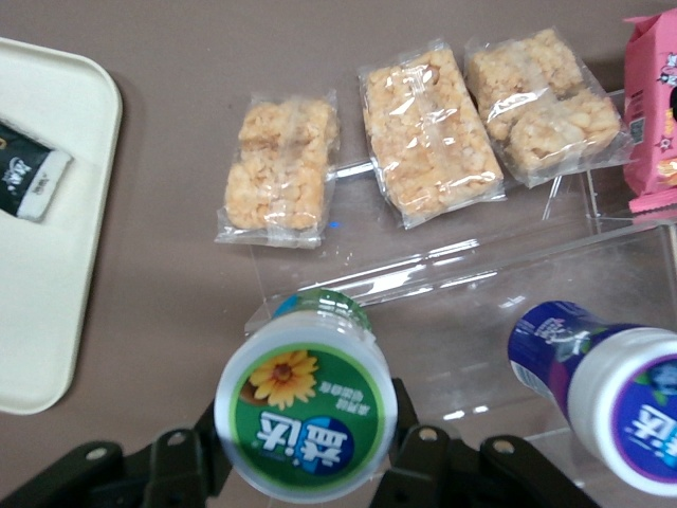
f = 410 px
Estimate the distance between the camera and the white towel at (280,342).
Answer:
The camera can't see the white towel from here.
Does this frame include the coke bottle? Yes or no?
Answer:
no
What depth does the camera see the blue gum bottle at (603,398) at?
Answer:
approximately 137 mm
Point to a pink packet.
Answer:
(651,105)
